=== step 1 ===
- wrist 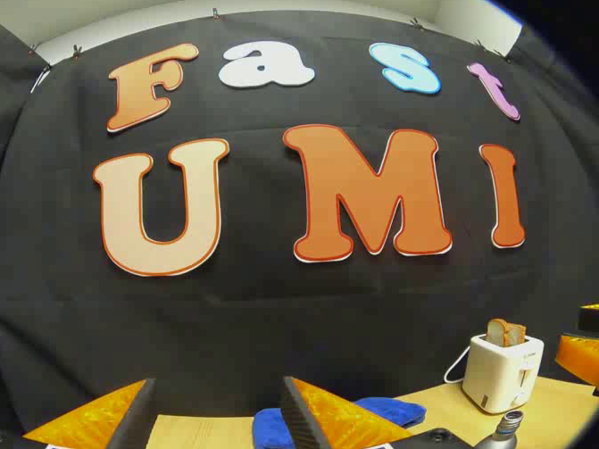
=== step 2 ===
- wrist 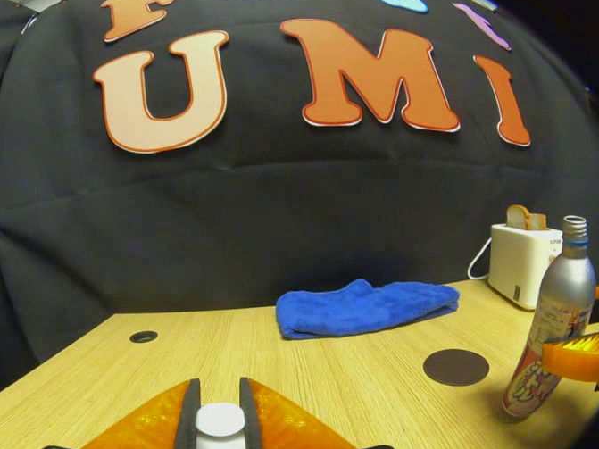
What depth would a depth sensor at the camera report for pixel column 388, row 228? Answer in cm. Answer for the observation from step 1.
59
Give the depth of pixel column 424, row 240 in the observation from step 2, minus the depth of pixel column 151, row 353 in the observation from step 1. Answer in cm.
13
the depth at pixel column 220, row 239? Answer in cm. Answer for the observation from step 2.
57
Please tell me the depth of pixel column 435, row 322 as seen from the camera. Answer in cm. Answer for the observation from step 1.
61
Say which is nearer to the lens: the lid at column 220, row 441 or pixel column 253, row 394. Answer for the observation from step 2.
lid at column 220, row 441
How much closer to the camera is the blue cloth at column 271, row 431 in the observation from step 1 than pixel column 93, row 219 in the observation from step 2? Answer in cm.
12
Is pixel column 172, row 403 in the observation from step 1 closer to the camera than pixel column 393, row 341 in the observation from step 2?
No.
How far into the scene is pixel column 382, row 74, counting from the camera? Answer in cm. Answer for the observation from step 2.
53
